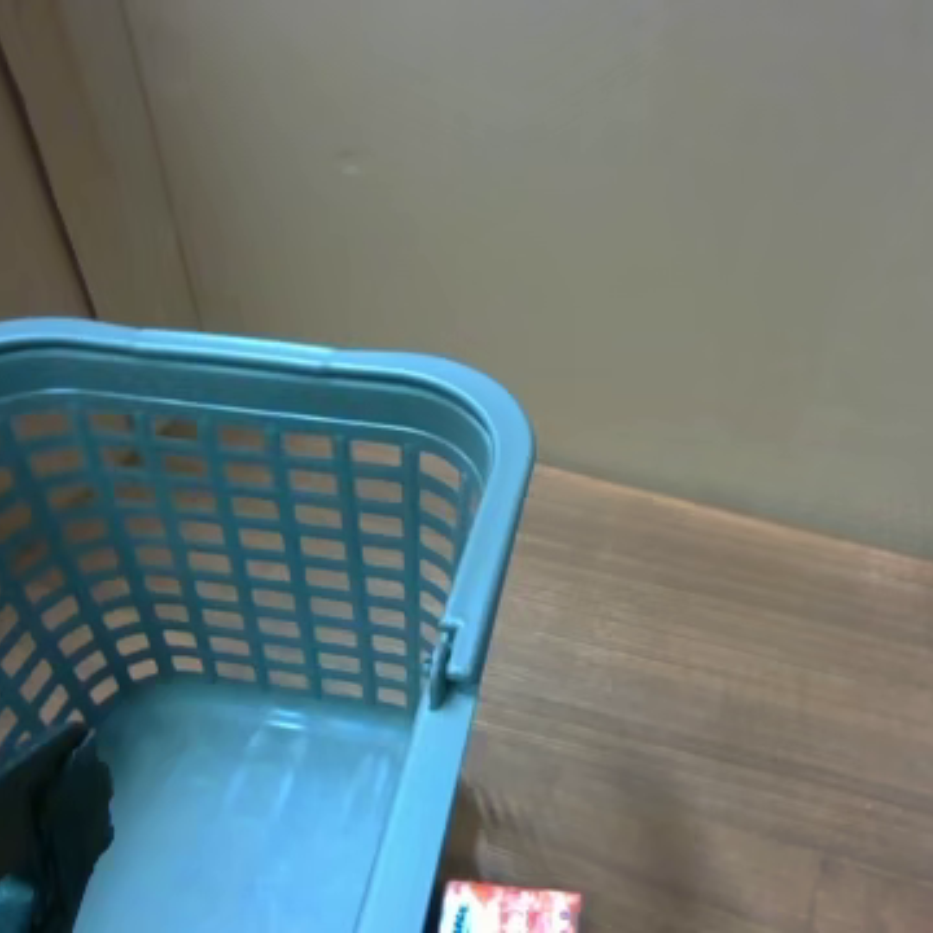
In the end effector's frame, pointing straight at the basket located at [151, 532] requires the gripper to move down.
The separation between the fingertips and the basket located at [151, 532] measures 43cm.
